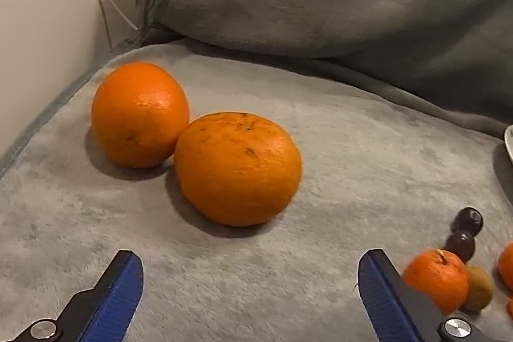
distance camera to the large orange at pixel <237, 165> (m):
0.18
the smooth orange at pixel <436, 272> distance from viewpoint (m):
0.17
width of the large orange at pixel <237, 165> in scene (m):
0.07
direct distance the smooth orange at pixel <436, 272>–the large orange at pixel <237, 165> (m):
0.12
